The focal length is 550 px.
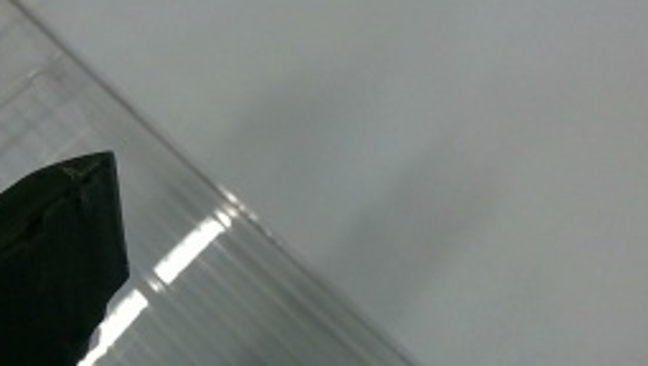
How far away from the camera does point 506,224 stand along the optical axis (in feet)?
0.845

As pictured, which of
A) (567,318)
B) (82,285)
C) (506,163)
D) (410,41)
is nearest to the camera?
(82,285)

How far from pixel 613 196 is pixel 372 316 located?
0.130 metres

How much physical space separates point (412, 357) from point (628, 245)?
114 mm

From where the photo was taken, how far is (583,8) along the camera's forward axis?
0.299 metres

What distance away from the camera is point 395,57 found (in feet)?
0.948

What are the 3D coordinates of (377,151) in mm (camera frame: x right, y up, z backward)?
(27, 16, -271)

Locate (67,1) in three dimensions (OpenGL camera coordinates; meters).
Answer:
(-0.141, 0.100, -0.304)

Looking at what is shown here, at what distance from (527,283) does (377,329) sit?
71mm

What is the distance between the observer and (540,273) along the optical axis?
25.0 centimetres

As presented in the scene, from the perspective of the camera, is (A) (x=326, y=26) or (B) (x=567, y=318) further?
(A) (x=326, y=26)

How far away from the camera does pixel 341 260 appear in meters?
0.253

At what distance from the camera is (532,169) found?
267 millimetres

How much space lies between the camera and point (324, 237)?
0.257m

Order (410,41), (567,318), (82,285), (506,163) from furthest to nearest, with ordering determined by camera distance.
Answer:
(410,41) → (506,163) → (567,318) → (82,285)

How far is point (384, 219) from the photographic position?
0.850ft

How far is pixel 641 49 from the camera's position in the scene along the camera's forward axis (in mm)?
289

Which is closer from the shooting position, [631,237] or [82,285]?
[82,285]

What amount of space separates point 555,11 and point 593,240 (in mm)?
130

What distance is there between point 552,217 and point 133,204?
19.8 cm

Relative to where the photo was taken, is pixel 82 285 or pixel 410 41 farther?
pixel 410 41

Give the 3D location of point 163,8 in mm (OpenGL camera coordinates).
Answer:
(-88, 96, -302)
